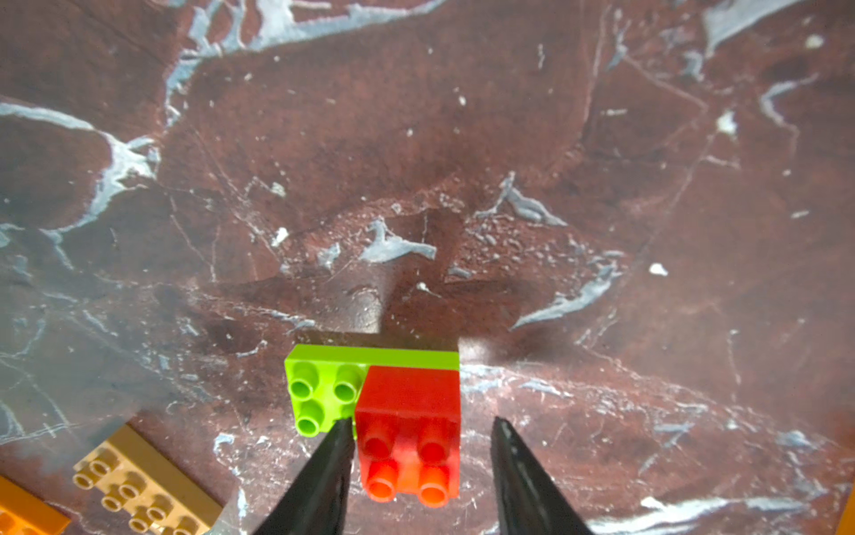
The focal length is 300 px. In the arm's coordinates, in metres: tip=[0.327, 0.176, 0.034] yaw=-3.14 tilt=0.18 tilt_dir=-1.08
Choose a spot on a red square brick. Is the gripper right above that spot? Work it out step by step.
Red square brick: at (410, 435)
Where the gripper would land: (422, 434)
Error right in the picture ≈ -0.003 m
Error up in the picture ≈ 0.004 m
Picture right, in the arm's axes = (cos(yaw), sin(yaw)) = (cos(-3.14), sin(-3.14)) = (-1.000, -0.002)
Picture up, in the arm's axes = (-sin(yaw), cos(yaw)) = (0.002, -1.000)
Move = error right × picture right + error up × picture up = -0.003 × (-1.000, -0.002) + 0.004 × (0.002, -1.000) = (0.003, -0.004) m
New position = tip + move = (0.327, 0.176) + (0.003, -0.004) = (0.330, 0.172) m
Length of the move = √(0.003² + (-0.004)²) = 0.005 m
Lined up (within 0.02 m)? 0.005 < 0.02, so yes
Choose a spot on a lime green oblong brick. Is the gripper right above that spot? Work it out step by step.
Lime green oblong brick: at (324, 384)
Where the gripper would land: (422, 434)
Error right in the picture ≈ -0.036 m
Error up in the picture ≈ 0.007 m
Picture right, in the arm's axes = (cos(yaw), sin(yaw)) = (cos(-3.14), sin(-3.14)) = (-1.000, -0.002)
Picture up, in the arm's axes = (-sin(yaw), cos(yaw)) = (0.002, -1.000)
Move = error right × picture right + error up × picture up = -0.036 × (-1.000, -0.002) + 0.007 × (0.002, -1.000) = (0.036, -0.007) m
New position = tip + move = (0.327, 0.176) + (0.036, -0.007) = (0.363, 0.169) m
Length of the move = √(0.036² + (-0.007)²) = 0.037 m
Lined up (within 0.02 m)? 0.037 ≥ 0.02, so no
